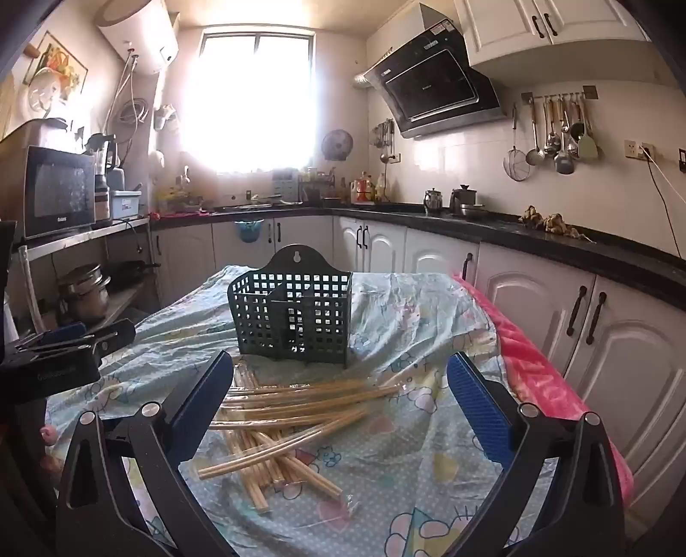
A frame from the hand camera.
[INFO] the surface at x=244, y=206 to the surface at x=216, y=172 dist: 1.7 ft
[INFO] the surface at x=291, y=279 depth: 1.4 ft
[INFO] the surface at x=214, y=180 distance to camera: 6.1 ft
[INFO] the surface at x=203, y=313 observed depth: 1.7 ft
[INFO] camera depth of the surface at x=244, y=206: 5.7 ft
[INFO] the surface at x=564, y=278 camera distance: 1.5 ft
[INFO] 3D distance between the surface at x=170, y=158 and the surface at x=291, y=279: 6.7 ft
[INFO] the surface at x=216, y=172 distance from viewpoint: 6.2 ft
